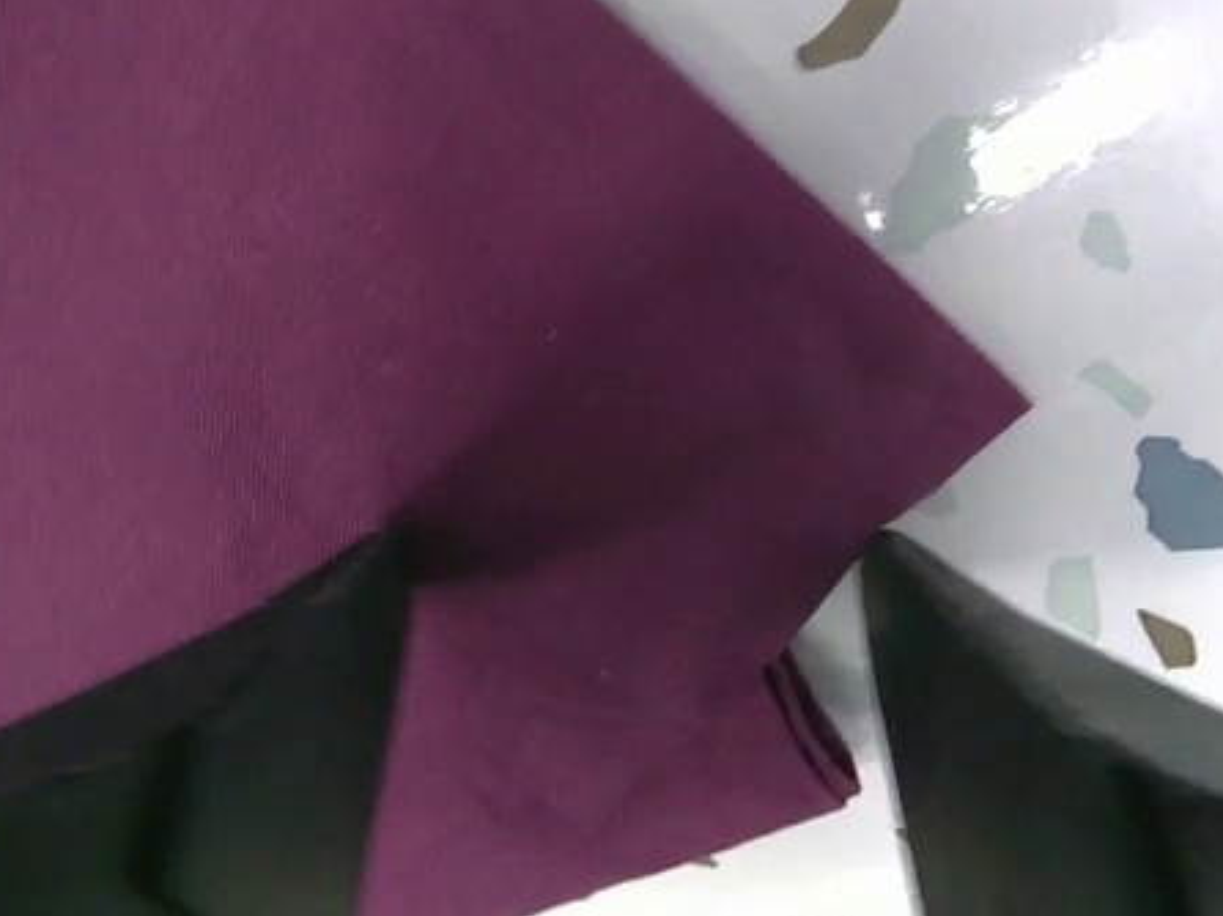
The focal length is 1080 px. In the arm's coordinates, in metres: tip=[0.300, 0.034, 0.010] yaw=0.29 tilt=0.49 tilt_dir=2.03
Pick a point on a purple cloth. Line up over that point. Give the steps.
Purple cloth: pixel (223, 220)
Spot straight below the gripper: (634, 558)
Offset right in the picture ≈ -0.050 m
Offset up in the picture ≈ 0.047 m
Picture right, in the arm's axes = (cos(yaw), sin(yaw)) = (cos(0.29), sin(0.29)) = (0.958, 0.286)
Picture up, in the arm's axes = (-sin(yaw), cos(yaw)) = (-0.286, 0.958)
Move = offset right · picture right + offset up · picture up = -0.050 · (0.958, 0.286) + 0.047 · (-0.286, 0.958) = (-0.061, 0.031) m
Target = tip + move = (0.300, 0.034) + (-0.061, 0.031) = (0.239, 0.065) m
Distance to move = √((-0.061)² + 0.031²) = 0.068 m
Lined up before the move (within 0.02 m)? 0.068 ≥ 0.02, so no
